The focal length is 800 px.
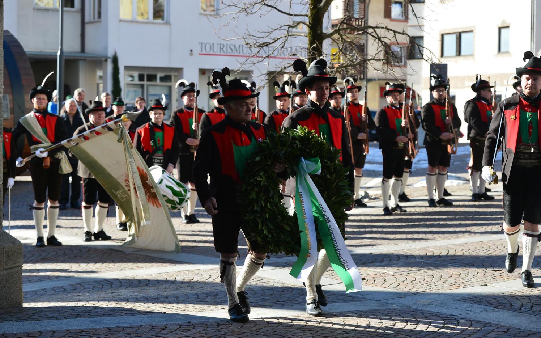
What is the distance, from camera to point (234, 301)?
6391 millimetres

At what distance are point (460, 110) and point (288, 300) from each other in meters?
36.4

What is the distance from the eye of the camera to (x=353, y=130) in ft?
48.4

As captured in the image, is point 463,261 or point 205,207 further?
point 463,261

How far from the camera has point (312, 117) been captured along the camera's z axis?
7203 mm

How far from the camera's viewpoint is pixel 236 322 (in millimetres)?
6297

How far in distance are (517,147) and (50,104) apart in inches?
527

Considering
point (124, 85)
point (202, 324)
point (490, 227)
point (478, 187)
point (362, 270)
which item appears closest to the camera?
point (202, 324)

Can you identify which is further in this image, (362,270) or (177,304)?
(362,270)

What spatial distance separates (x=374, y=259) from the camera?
9.62 meters

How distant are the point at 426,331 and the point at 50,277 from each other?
4635 millimetres

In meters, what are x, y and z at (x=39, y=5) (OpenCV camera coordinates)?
(-9.25, -6.56, 31.94)

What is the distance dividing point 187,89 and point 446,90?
481 cm

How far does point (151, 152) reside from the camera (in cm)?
1249

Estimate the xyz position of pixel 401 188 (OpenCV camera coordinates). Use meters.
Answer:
(2.57, 0.39, 15.59)

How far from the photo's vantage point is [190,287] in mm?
7988

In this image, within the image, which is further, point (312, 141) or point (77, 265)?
point (77, 265)

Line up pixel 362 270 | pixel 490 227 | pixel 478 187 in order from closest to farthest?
pixel 362 270 → pixel 490 227 → pixel 478 187

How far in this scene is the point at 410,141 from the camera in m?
14.2

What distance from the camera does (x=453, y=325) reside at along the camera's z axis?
618 cm

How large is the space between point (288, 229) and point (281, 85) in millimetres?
9258

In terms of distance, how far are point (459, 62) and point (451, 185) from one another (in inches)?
968

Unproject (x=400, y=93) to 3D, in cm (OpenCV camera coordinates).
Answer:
(234, -136, 1434)
